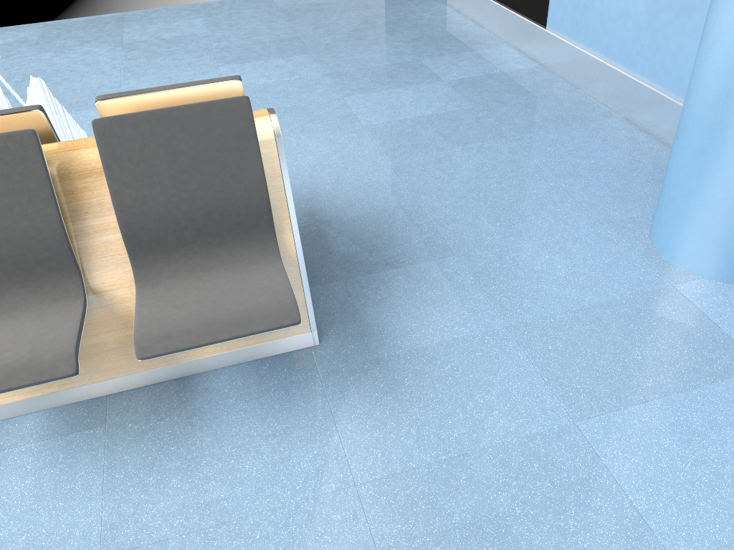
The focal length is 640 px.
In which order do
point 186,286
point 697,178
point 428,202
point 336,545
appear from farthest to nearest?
point 428,202
point 697,178
point 186,286
point 336,545

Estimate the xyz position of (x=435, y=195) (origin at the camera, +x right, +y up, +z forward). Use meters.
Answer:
(0.35, 0.41, 3.23)

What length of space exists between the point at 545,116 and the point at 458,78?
84cm

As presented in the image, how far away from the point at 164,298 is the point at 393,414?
838mm

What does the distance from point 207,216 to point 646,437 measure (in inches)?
62.1

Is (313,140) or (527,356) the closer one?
(527,356)

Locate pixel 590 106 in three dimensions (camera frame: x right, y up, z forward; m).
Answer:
(1.41, 1.06, 4.01)

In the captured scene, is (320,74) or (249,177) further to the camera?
(320,74)

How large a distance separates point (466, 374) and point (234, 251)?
0.92m

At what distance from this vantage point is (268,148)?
216cm

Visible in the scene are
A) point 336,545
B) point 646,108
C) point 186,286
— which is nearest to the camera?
point 336,545

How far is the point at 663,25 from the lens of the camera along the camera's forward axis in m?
3.43

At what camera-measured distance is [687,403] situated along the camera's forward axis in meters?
2.09

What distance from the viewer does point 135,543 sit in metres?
1.79

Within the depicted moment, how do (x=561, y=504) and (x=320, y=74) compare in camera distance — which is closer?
(x=561, y=504)

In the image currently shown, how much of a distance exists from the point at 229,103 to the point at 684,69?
99.9 inches

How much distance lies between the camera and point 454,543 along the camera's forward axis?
175 centimetres

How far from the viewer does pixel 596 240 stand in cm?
285

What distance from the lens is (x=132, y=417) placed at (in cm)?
216

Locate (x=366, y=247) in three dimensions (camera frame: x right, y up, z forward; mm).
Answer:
(-2, 126, 2897)

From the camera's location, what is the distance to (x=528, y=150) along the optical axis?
3.58 m

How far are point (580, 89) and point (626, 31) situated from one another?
0.56 m

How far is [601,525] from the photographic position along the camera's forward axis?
69.6 inches
